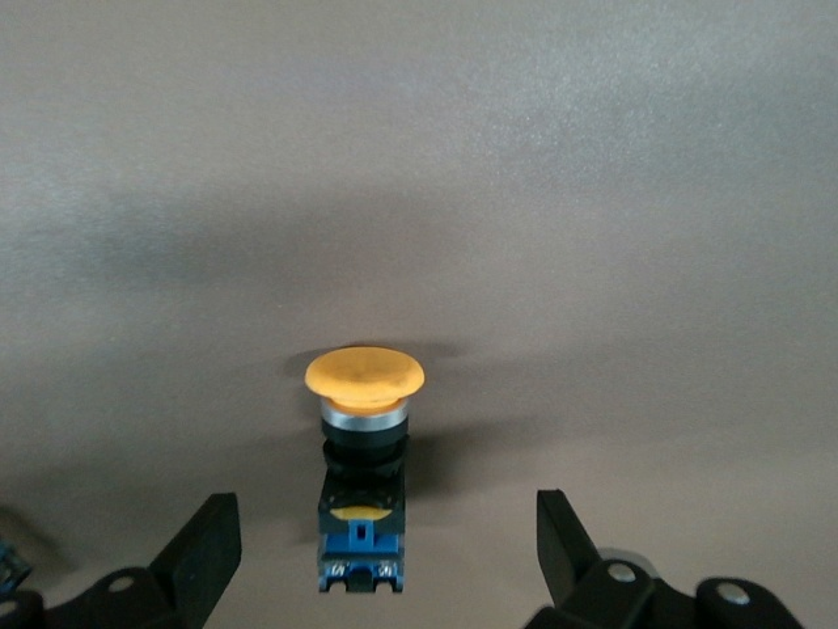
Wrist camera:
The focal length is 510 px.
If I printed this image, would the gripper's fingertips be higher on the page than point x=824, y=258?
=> no
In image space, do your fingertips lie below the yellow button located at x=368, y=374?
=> yes
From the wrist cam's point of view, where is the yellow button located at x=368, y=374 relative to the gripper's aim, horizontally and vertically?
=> left 0.006 meters and up 0.041 meters
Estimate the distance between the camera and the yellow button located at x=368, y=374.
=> 0.164 meters
